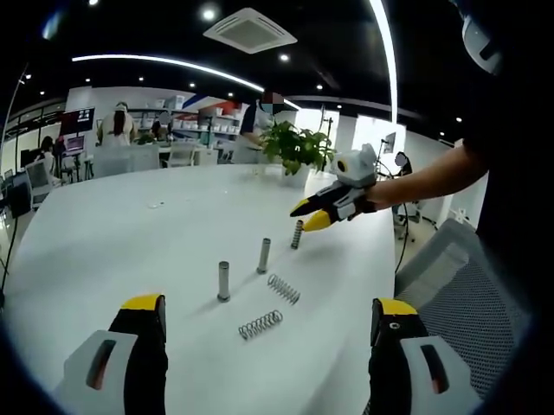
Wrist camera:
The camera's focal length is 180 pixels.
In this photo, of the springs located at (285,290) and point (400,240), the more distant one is point (400,240).
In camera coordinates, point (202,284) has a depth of 0.228 meters.
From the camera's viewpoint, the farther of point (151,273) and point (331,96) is point (331,96).
